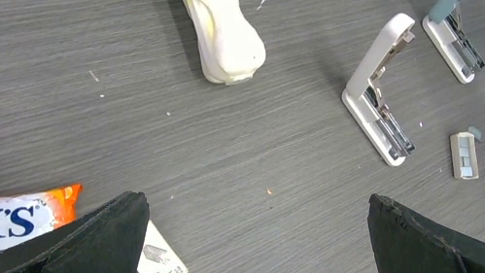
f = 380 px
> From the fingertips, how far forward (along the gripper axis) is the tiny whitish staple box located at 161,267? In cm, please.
4.2
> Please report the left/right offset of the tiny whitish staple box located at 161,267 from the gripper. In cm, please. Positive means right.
-7.7
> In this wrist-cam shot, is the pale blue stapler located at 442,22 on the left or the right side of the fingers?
right
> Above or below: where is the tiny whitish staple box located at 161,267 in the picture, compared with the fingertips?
below
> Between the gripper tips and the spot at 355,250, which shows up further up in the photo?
the gripper tips
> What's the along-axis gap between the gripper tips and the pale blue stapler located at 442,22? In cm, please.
34.9
